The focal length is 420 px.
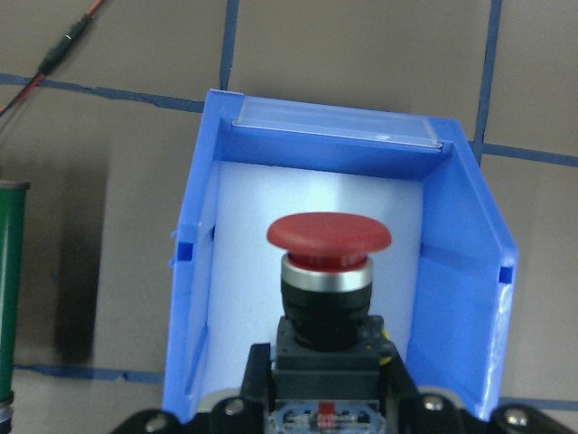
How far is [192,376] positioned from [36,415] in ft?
0.663

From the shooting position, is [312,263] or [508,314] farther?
[508,314]

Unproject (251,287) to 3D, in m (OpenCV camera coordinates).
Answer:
(-0.033, 0.058, 0.350)

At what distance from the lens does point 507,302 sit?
0.257 metres

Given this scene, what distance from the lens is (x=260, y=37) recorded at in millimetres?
365

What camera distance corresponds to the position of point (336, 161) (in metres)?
0.337

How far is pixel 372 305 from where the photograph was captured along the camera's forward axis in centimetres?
36.2

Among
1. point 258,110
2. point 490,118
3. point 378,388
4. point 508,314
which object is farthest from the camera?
point 490,118

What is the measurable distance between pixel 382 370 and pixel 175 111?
11.55 inches

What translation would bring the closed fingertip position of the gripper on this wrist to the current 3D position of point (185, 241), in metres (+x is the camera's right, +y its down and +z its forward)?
(-0.070, -0.044, 0.071)

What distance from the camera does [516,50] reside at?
1.283 ft

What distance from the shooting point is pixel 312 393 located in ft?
0.455

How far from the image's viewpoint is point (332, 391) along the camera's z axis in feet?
0.455

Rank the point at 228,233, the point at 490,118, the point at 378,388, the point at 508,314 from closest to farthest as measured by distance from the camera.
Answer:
1. the point at 378,388
2. the point at 508,314
3. the point at 228,233
4. the point at 490,118

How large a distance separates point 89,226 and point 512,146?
390 millimetres

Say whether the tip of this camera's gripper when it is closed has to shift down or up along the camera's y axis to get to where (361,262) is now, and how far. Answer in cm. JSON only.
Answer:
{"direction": "up", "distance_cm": 4.2}

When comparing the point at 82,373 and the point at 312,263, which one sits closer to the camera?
the point at 312,263

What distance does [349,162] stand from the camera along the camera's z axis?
0.338 meters

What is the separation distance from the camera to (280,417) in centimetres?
13.9

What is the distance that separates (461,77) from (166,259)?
1.029ft

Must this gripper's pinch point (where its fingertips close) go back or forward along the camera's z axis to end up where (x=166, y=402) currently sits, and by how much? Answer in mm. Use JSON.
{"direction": "forward", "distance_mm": 74}

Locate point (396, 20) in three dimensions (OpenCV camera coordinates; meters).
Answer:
(0.095, -0.177, 0.377)

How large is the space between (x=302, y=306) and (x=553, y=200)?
14.34 inches

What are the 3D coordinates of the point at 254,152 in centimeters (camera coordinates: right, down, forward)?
(-2.9, -5.0, 32.8)

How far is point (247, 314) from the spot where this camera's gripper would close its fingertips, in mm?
197

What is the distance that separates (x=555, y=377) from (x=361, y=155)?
1.001 feet

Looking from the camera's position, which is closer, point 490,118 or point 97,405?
point 97,405
